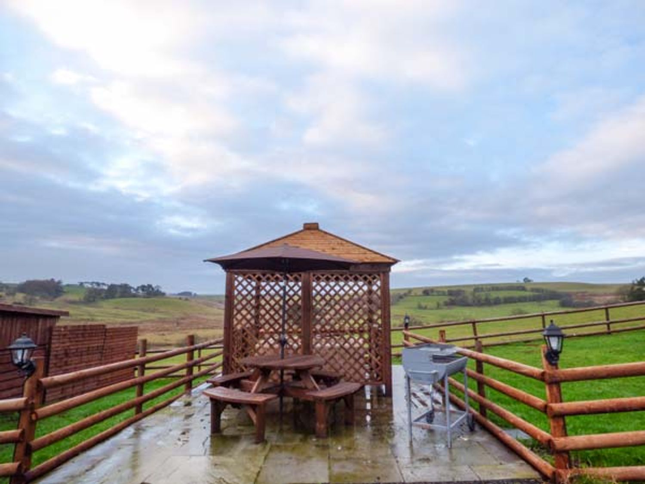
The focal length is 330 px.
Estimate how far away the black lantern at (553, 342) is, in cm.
253.5
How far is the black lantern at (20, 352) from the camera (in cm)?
257.2
